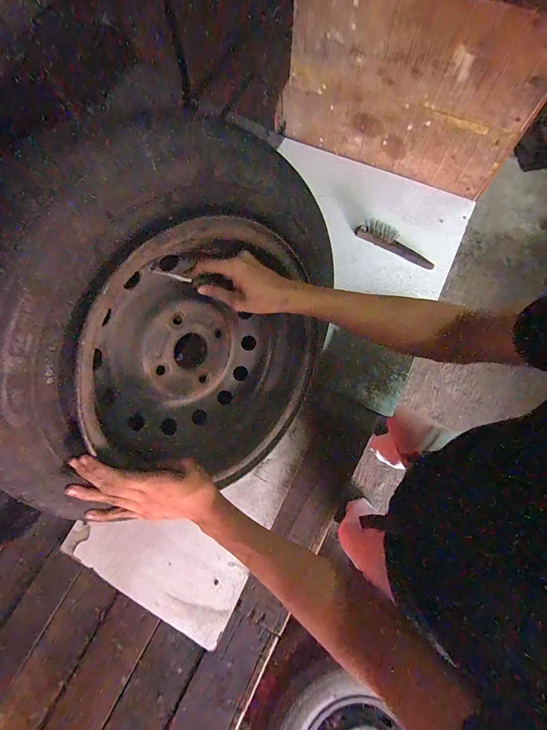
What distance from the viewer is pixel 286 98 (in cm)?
82.5

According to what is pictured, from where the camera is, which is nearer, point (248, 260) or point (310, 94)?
point (248, 260)

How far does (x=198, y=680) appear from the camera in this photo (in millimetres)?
589

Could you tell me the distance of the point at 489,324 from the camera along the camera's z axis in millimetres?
399

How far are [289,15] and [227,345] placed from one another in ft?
2.369

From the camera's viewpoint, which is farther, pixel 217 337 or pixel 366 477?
pixel 366 477

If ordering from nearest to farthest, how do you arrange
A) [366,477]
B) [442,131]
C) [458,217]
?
[442,131], [458,217], [366,477]

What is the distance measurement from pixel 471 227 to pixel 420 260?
106.6 centimetres

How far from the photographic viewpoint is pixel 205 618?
1.930 ft

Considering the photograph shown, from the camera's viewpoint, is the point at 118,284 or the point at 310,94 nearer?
the point at 118,284

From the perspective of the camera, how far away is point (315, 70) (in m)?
0.747

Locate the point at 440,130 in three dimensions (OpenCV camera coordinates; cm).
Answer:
(38.2, -53.6, 73.4)

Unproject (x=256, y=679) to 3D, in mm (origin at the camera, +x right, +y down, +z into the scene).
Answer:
(-31, 578, 591)

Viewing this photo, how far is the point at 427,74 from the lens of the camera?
65.8 cm

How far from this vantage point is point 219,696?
579 millimetres

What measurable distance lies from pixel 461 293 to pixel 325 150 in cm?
97.9

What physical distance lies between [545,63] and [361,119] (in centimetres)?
35.5

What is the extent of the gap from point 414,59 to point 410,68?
0.017 meters

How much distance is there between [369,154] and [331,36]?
0.858 ft

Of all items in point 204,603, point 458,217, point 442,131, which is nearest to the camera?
point 204,603

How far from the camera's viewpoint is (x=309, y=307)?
17.09 inches

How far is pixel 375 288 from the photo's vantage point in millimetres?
789

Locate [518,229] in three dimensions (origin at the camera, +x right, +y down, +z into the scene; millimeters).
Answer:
(1254, -696, 1642)
